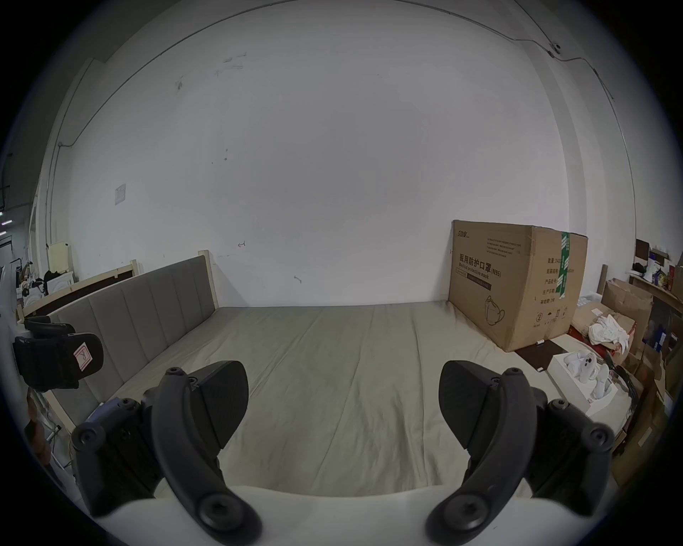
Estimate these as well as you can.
Input: How much distance separates the camera from point (311, 309)?
Output: ~1.126 metres
Input: What depth does the camera see point (209, 334) at?
Output: ~0.825 metres
Input: I'd like to know the distance between point (441, 169) and point (444, 226).
Output: ~0.337 metres
Input: How far from point (308, 190) is point (311, 309)?
Output: ~0.658 metres
